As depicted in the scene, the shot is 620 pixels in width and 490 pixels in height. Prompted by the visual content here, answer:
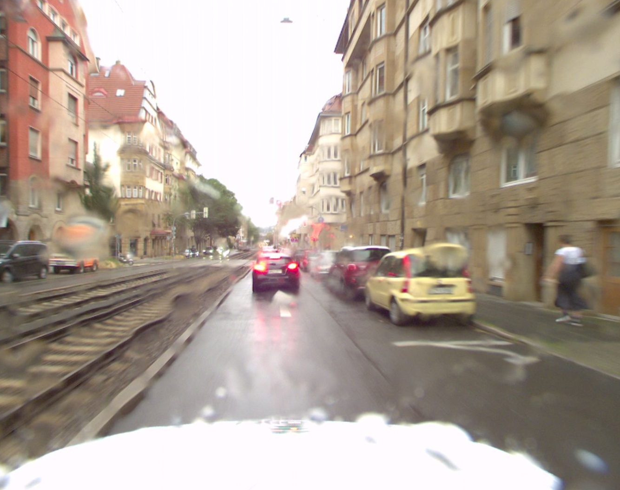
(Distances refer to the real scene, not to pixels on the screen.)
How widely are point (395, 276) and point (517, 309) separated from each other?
3.48 meters

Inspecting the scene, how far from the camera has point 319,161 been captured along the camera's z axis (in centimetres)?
6347

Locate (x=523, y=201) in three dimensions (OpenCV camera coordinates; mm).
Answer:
(5682, -1160, 12883)

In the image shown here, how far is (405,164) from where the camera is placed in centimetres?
2333

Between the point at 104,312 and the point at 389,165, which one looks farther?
the point at 389,165

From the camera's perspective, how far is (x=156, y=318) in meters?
10.4

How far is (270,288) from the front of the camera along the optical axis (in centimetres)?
1574

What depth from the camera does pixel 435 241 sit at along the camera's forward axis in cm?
1917

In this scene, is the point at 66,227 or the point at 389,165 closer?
the point at 389,165

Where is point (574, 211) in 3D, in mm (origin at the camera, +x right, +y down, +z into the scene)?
(5876, -748, 10836)

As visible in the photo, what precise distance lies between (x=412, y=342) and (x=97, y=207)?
29.3 m

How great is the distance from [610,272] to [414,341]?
518 centimetres

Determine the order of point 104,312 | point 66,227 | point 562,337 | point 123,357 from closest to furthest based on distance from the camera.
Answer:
point 123,357, point 562,337, point 104,312, point 66,227

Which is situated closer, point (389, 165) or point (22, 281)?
point (22, 281)

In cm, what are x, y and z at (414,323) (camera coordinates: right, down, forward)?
(206, 157, 938)

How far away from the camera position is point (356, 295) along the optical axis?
15.0m

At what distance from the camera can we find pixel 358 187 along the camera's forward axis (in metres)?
35.6

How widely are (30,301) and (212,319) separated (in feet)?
20.5

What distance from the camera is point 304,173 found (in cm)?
7910

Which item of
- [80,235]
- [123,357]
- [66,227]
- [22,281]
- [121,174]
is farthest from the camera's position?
[121,174]

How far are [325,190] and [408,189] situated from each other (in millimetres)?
33797

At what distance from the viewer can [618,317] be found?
9.71 meters

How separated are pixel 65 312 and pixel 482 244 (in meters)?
12.2
